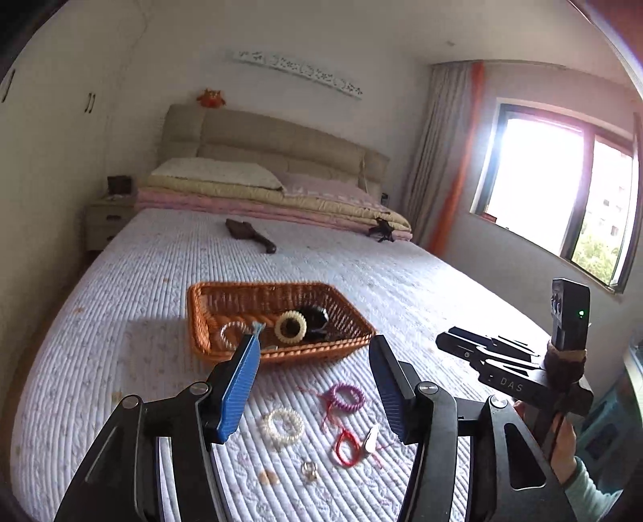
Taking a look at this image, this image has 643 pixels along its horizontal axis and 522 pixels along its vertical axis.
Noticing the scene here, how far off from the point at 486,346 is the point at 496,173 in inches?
88.08

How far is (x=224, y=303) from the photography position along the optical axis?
417 millimetres

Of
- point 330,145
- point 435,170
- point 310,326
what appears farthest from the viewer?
point 435,170

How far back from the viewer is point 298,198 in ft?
4.210

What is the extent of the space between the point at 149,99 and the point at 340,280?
1884mm

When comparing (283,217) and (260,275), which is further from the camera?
(283,217)

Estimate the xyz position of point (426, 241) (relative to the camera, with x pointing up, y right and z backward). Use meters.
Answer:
(0.310, 1.034, -2.166)

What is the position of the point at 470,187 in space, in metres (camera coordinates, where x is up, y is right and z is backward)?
(0.770, 1.362, -1.793)

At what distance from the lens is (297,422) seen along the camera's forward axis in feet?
0.897

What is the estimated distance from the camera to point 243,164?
4.162 feet

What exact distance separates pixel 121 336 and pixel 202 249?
423mm

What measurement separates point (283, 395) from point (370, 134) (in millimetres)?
2265

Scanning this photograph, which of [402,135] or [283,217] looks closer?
[283,217]

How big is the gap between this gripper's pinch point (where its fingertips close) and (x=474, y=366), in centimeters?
15.9

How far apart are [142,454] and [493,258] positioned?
216.9cm

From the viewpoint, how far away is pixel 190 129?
4.287ft

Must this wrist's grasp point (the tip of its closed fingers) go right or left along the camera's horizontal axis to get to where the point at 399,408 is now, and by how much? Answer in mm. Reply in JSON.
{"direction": "right", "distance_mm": 30}

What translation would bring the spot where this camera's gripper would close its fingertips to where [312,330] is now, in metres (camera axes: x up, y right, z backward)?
(-0.055, -0.006, -0.266)

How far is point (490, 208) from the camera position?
173.7 centimetres

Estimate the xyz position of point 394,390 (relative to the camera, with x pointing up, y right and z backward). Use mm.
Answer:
(-43, 29, -82)

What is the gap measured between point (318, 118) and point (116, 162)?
1649 millimetres

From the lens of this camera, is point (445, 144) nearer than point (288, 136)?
No

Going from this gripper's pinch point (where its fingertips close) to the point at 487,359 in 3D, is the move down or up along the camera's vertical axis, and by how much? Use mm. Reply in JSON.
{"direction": "down", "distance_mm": 37}

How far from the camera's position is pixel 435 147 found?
2.025 m

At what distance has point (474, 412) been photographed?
0.066 meters

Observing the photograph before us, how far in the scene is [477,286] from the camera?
1.170 m

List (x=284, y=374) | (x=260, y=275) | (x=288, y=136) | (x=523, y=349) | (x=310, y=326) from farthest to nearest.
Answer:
(x=288, y=136)
(x=260, y=275)
(x=310, y=326)
(x=284, y=374)
(x=523, y=349)
